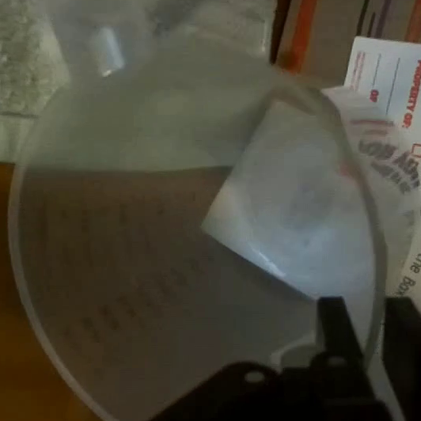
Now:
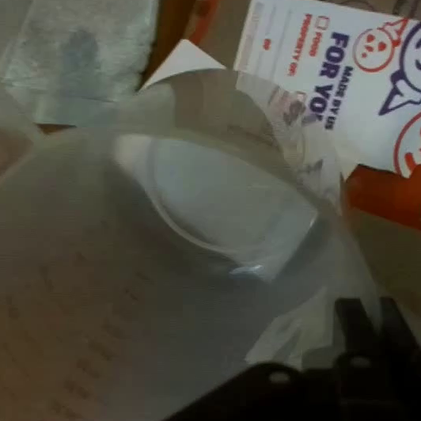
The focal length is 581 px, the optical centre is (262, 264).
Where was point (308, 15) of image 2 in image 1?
[420, 62]
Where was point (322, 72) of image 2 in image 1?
out of view
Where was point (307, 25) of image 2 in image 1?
[420, 73]
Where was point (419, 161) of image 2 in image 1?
out of view
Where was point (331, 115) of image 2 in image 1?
out of view
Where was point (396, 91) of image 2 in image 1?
out of view
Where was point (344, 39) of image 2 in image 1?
out of view
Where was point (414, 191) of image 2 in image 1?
out of view
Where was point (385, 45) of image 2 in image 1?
out of view
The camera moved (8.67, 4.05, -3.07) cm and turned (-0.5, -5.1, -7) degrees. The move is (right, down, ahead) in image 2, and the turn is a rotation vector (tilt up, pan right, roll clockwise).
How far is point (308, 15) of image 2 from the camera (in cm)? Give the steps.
Match in image 1: (420, 62)
Lens distortion: small
Corrected for the turn = (420, 62) rotated by (0.5, 5.1, 7) degrees = (502, 75)
Shift in x = 502 - 308 = 194 px
Pixels from centre = 502 - 262 = 240 px
Depth = (focal length * move right - pixels from centre * move ahead) / shift = (581 * 8.67 - 240 * (-3.07)) / 194 = (5037.27 - (-736.8)) / 194 = 5774.07 / 194 = 29.8 cm
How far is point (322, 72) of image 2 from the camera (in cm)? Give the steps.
Match in image 1: out of view, so can't triangulate
Depth by eye ≈ 29.8 cm
